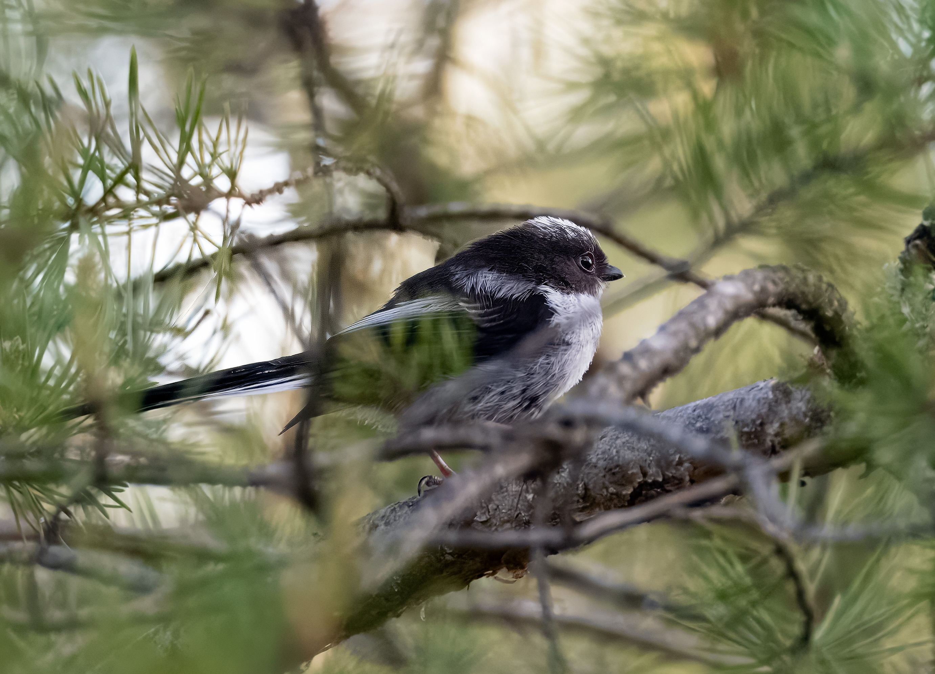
Prompt: How far into the scene is the lichen-covered branch at pixel <584, 495>, counting from the camera? Roughly is fine.
Response: 19 cm

